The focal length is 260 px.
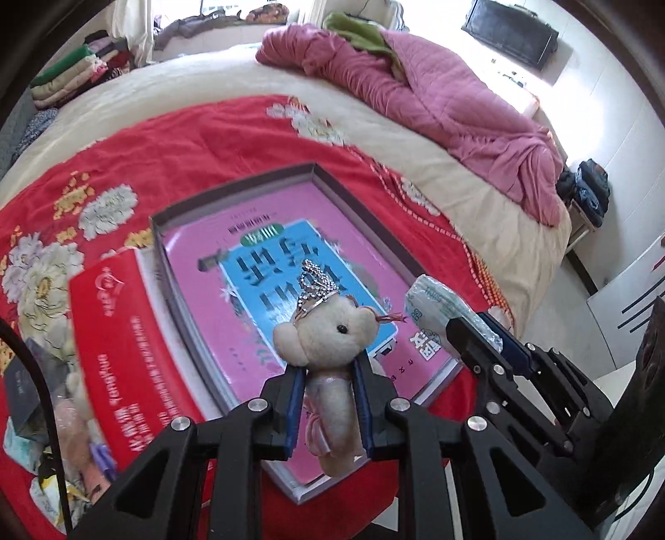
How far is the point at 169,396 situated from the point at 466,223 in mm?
437

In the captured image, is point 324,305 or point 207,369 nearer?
point 324,305

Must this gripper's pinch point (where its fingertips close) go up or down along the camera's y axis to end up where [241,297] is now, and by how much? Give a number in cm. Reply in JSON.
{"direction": "up", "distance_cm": 2.9}

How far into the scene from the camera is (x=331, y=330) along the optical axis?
108mm

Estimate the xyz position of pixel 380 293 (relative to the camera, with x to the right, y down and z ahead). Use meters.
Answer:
(0.052, 0.002, 0.265)

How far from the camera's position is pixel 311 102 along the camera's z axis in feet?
1.718

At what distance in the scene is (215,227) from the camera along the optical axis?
259mm

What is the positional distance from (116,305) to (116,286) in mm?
14

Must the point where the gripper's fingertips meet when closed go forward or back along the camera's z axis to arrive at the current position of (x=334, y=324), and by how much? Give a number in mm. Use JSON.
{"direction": "back", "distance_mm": 21}

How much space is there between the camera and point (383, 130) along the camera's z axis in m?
0.505

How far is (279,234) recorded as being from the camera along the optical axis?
275mm

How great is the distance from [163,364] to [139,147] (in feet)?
1.449

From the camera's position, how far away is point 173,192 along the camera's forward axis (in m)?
0.282

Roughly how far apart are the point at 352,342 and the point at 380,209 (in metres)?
0.261

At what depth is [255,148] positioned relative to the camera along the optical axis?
34.4cm

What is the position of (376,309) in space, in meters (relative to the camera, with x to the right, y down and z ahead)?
(0.047, 0.019, 0.254)

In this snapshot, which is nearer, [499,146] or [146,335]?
[146,335]

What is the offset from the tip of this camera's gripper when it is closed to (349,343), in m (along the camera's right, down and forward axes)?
(0.009, -0.012, -0.023)

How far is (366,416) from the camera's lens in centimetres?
7.6

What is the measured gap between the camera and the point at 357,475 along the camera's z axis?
16.9 centimetres

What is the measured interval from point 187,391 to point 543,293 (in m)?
0.602

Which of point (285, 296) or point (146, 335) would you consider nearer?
point (146, 335)

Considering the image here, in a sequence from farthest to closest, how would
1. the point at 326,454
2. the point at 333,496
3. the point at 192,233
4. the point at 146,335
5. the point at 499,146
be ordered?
the point at 499,146 > the point at 192,233 > the point at 333,496 > the point at 146,335 > the point at 326,454

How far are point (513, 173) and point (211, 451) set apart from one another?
77.7 centimetres

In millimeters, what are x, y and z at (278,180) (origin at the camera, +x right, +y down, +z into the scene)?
(-66, -141, 302)

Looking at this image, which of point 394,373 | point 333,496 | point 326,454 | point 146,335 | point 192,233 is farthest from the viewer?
point 192,233

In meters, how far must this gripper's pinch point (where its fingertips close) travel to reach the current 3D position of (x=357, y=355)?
0.025
